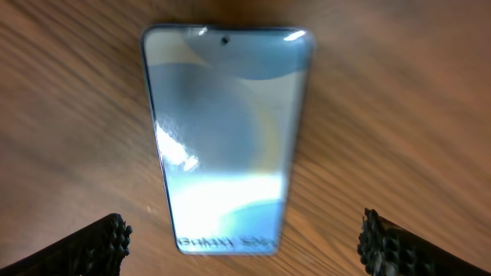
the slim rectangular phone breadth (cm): 7.6
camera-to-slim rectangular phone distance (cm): 11.7
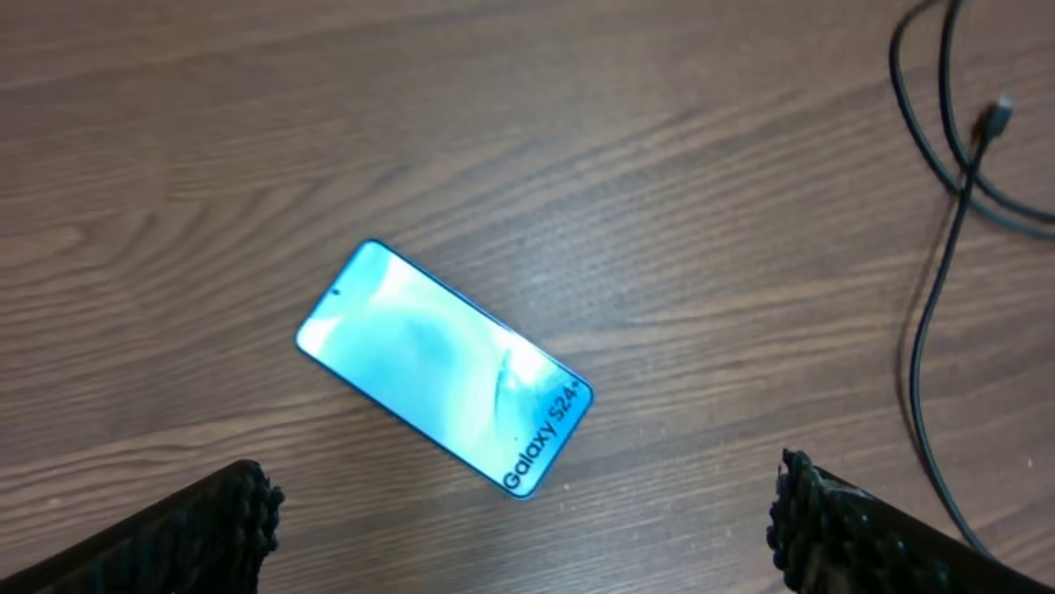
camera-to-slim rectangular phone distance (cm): 29.7
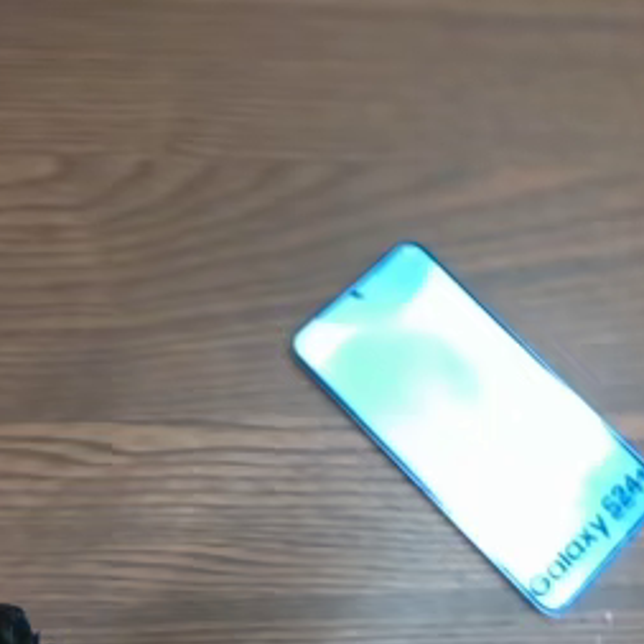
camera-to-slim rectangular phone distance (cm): 34.2
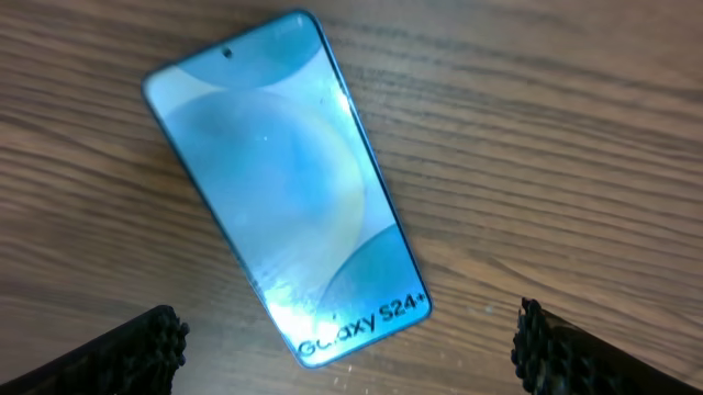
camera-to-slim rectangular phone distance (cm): 14.4
